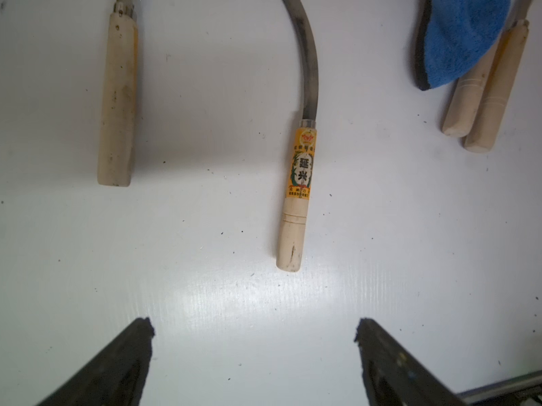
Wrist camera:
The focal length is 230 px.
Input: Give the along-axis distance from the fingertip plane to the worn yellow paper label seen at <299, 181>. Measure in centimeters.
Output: ~13.5 centimeters
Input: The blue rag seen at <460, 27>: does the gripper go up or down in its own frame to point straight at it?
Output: up
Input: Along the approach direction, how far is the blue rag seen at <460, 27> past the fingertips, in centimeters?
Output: ~19.8 centimeters
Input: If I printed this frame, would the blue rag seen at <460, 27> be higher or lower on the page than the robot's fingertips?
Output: higher
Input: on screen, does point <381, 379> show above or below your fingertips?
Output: below
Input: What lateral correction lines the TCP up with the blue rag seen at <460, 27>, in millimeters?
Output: right: 193 millimeters
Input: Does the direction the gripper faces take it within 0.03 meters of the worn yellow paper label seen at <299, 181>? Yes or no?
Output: no
